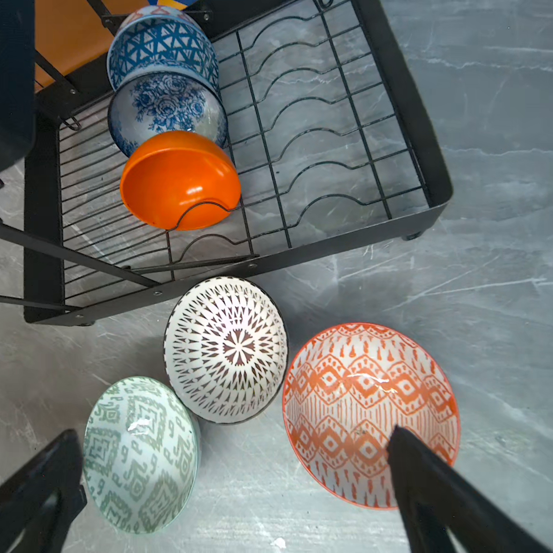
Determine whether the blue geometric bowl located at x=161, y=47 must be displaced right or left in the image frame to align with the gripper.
right
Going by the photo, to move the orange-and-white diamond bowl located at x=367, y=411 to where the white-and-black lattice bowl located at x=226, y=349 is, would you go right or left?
left
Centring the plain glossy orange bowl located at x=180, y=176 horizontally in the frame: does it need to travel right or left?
right
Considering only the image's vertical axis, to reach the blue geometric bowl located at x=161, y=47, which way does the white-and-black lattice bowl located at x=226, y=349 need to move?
up
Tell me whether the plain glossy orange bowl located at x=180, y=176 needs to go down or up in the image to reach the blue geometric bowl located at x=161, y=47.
up
